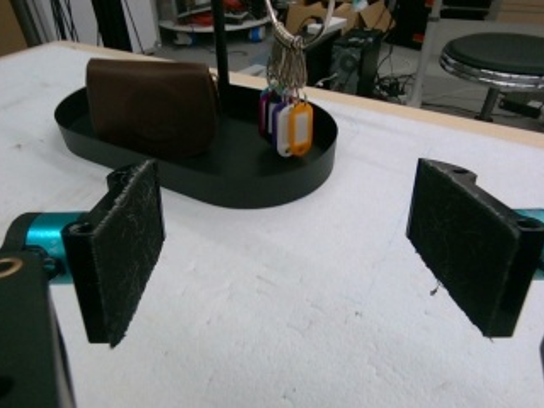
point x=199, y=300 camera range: 223 mm
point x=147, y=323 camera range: 209 mm
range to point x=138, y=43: 2167 mm
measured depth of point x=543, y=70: 869 mm
